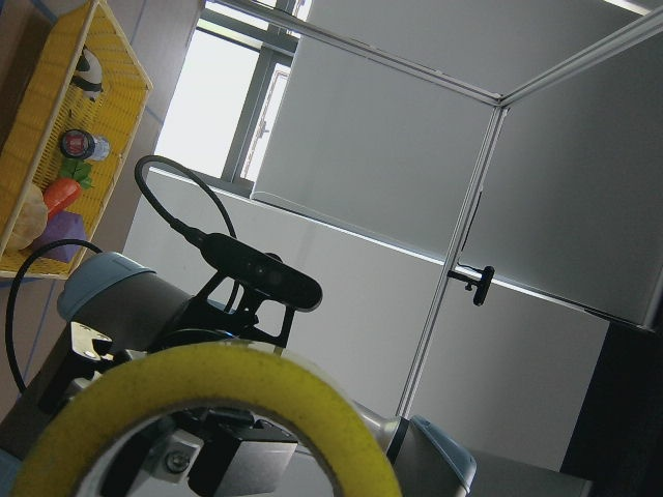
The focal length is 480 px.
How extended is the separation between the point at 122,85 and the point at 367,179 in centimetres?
187.4

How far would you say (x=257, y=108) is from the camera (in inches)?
108.58

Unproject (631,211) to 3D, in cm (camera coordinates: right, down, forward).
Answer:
(179.7, -23.3, 287.6)

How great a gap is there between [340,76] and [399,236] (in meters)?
0.936

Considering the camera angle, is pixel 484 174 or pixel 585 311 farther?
pixel 585 311

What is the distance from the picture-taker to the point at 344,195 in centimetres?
265.1

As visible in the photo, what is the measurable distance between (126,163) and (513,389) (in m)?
2.416

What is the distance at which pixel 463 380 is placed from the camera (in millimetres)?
2691

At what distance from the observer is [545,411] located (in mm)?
2768

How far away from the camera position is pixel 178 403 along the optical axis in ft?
0.401

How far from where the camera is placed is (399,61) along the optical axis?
4.590 feet

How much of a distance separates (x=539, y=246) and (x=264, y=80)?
1.863m

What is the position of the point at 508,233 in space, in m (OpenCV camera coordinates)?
(1.025, -0.100, 2.793)

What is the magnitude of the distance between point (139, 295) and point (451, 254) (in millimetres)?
1143

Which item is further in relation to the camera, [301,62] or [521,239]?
[521,239]

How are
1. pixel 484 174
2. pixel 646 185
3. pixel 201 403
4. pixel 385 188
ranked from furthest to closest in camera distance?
1. pixel 646 185
2. pixel 385 188
3. pixel 484 174
4. pixel 201 403

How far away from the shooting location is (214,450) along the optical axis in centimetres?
20.5

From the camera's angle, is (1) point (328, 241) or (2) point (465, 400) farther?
(2) point (465, 400)

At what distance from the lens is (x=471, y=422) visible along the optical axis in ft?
8.906

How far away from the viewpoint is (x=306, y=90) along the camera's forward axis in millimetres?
2596

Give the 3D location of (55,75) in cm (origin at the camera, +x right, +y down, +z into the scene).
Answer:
(-36.1, -23.0, 62.6)

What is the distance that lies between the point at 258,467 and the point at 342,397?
0.389ft

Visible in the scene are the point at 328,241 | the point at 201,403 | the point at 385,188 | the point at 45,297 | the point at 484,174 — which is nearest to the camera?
the point at 201,403
